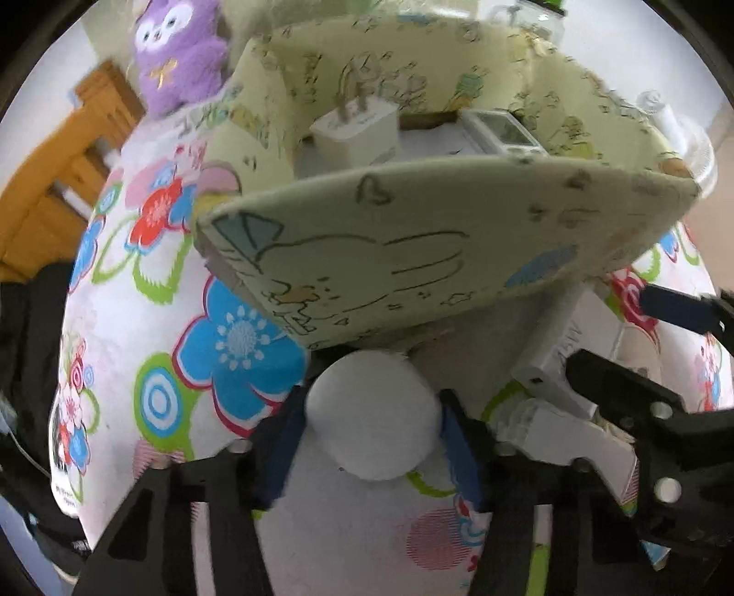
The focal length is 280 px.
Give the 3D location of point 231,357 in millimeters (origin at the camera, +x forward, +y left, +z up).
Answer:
(130, 70, -19)

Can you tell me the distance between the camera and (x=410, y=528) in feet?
0.34

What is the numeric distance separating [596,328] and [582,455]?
2.37 inches

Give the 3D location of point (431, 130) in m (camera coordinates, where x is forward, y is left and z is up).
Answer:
(0.165, -0.044, 0.135)

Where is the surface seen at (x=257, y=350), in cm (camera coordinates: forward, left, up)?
(13.1, 5.6, -1.5)

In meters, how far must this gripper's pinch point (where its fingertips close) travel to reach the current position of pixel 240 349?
0.07

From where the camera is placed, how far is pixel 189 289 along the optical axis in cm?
14.3

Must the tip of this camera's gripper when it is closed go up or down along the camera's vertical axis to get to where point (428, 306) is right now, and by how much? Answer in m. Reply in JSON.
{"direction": "up", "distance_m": 0.040}

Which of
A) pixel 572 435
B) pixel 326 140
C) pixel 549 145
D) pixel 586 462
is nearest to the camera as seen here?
pixel 586 462

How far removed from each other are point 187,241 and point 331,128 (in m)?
0.12

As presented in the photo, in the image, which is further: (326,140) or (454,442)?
(326,140)

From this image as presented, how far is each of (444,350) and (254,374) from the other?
0.303 feet

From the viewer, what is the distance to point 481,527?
0.334 feet

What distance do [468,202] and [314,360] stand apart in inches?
3.94

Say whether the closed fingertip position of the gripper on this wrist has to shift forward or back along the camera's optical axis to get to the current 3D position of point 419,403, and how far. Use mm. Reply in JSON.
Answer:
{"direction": "back", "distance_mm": 29}

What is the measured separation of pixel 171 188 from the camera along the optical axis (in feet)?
0.57

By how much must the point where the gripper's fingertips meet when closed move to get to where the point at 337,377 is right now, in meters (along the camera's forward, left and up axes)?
(-0.030, 0.011, 0.014)

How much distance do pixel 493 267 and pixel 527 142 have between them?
140 mm

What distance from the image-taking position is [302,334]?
96 millimetres

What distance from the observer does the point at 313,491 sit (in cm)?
11.1

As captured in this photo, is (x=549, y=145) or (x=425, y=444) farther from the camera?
(x=549, y=145)

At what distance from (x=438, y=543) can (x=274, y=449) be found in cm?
9.5

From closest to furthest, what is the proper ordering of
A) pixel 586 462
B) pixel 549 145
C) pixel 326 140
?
1. pixel 586 462
2. pixel 326 140
3. pixel 549 145

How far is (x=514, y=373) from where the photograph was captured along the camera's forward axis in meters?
0.12

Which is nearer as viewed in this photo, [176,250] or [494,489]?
[494,489]

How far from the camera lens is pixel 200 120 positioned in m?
0.20

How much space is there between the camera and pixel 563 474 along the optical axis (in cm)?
6.0
